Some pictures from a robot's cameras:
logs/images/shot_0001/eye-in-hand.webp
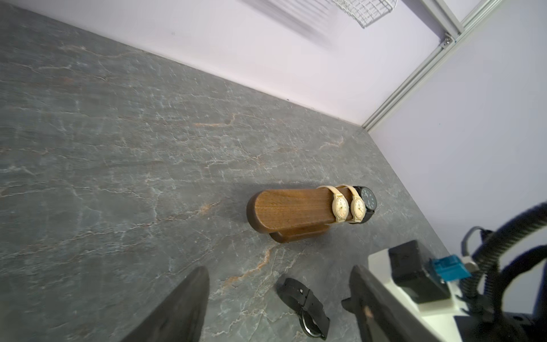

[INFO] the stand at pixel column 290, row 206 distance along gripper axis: 14cm
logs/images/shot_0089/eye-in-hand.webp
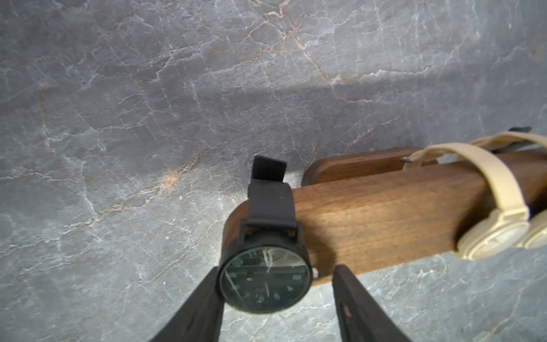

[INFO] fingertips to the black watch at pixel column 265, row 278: 2cm
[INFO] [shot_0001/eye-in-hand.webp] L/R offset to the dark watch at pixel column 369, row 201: 16cm to the right
